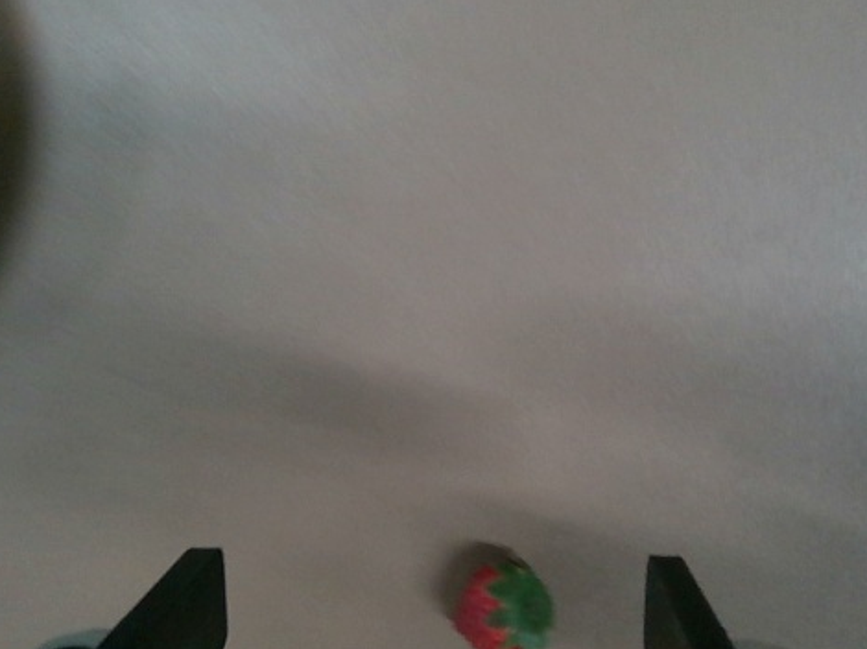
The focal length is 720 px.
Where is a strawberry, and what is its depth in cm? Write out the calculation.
Pixel: (506, 607)
Edge pixels: (472, 577), (542, 648)
Size in the image = sqrt((542 - 472)^2 + (648 - 577)^2) = 100 px
True size: about 3.1 cm
Distance from the camera = focal length * true size / size in the image = 720 * 3.1 / 100 = 22.3 cm
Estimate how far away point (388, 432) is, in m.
0.240
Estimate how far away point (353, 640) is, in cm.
25.2
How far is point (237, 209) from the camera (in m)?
0.230
